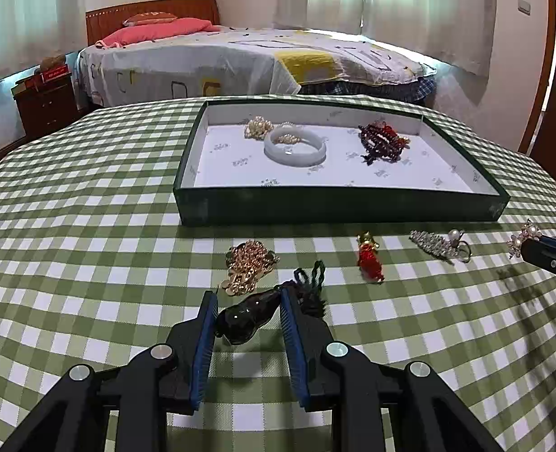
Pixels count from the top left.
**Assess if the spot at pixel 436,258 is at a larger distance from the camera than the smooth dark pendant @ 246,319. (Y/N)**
Y

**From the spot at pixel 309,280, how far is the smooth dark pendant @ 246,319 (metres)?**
about 0.073 m

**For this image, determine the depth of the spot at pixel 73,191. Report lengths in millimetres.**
about 230 mm

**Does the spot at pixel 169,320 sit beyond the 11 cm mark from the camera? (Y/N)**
Y

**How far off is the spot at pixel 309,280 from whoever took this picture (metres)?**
about 0.175 m

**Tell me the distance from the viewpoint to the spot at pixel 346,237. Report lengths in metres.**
about 0.209 m

